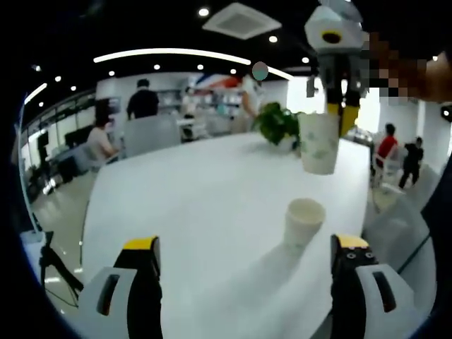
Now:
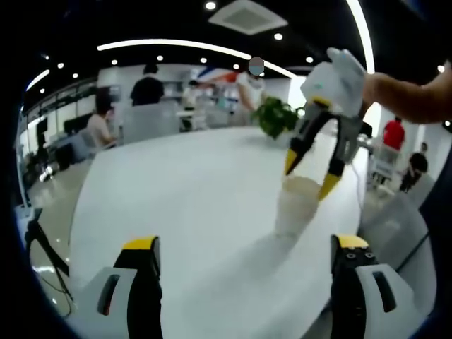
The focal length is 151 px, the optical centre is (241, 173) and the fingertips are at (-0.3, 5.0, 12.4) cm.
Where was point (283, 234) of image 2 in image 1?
[291, 245]
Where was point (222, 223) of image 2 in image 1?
[230, 236]
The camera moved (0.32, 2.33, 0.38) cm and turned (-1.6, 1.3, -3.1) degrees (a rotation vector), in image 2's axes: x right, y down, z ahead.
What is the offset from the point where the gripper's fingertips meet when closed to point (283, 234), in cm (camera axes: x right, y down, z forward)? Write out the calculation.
Same point in image 1: (291, 245)
Lens distortion: too large to triangulate
Depth ≈ 26.8 cm
Right of the camera ≈ 8.1 cm
Down from the camera ≈ 11.7 cm
Offset = (right, down, depth) - fingertips = (8.1, 11.7, 26.8) - (-0.3, 5.0, 12.4) = (8.4, 6.7, 14.4) cm
Between the fingers? no
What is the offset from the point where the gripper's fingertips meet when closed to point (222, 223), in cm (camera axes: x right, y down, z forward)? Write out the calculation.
Same point in image 1: (230, 236)
Lens distortion: small
Corrected for the turn = (230, 236) rotated by (1.6, -1.3, 3.1) degrees = (223, 230)
Parallax in y = 230 - 223 = 7 px, too small to triangulate
Depth ≈ 32.3 cm
Right of the camera ≈ -4.4 cm
Down from the camera ≈ 11.1 cm
Offset = (right, down, depth) - fingertips = (-4.4, 11.1, 32.3) - (-0.3, 5.0, 12.4) = (-4.1, 6.1, 19.9) cm
Between the fingers? no
